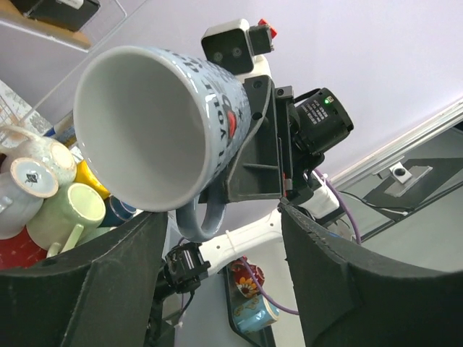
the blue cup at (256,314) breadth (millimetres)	117
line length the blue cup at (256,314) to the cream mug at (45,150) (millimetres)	667
